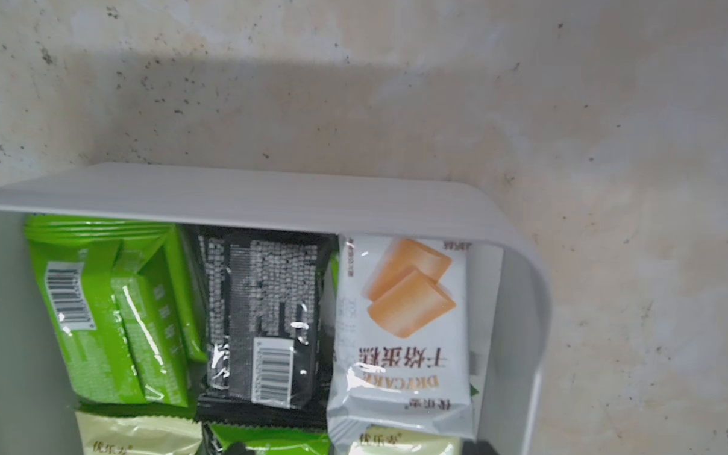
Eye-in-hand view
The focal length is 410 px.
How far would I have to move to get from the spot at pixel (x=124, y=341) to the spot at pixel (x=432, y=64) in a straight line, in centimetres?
About 14.9 cm.
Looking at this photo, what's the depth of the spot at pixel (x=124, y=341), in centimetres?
About 15.4 cm.
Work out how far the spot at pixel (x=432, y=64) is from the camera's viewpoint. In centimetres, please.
About 14.5 cm.
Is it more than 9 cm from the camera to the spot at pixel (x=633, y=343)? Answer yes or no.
Yes.
